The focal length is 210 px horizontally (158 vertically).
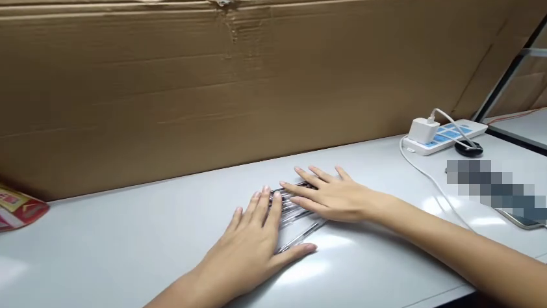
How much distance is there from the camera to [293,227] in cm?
30.8

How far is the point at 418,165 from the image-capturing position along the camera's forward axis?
0.383 m

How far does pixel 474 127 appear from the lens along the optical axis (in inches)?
16.76

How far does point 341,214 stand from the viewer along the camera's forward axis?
0.271 meters

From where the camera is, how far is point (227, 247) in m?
0.255

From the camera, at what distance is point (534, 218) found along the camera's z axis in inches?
9.19

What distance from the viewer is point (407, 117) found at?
44.9 cm
